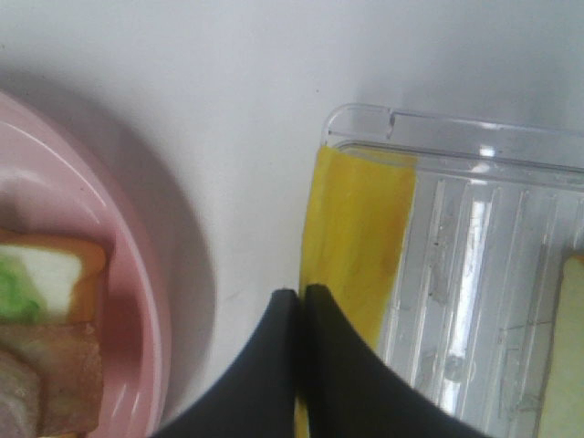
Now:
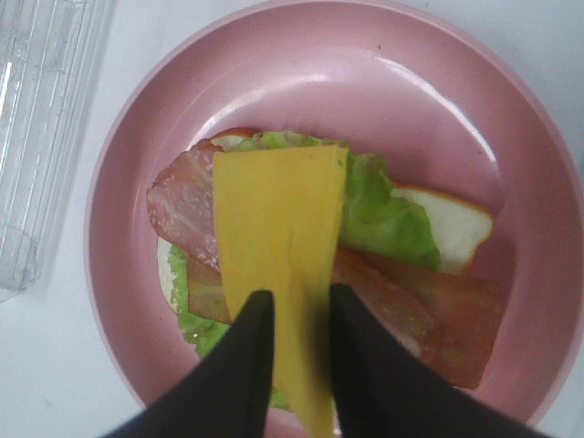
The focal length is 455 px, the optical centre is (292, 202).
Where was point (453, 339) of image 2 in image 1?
[58, 388]
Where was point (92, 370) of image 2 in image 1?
out of view
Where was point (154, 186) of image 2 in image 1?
out of view
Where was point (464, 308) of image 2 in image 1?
[63, 355]
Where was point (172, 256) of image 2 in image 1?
out of view
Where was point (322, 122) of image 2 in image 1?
out of view
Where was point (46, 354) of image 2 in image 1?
out of view
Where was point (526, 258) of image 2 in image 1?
[139, 285]
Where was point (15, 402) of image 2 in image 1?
out of view
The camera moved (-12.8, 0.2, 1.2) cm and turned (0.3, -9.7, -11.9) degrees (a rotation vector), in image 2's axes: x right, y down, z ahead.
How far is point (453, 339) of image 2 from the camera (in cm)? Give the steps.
Match in image 1: (58, 388)
Lens distortion: small
Without the rotation = (58, 388) rotated by (-0.3, 9.7, 11.9) degrees = (117, 336)
Shift in x = 117 − 453 = -336 px
Pixels from centre = 117 − 292 = -175 px
Depth = (focal length × move right − pixels from centre × move ahead) / shift = (455 × (-12.8) − (-175) × 1.2) / (-336) = (-5824 − (-210)) / (-336) = -5614 / (-336) = 16.7 cm
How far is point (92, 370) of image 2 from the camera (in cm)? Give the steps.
Match in image 1: out of view, so can't triangulate
Depth ≈ 24.9 cm
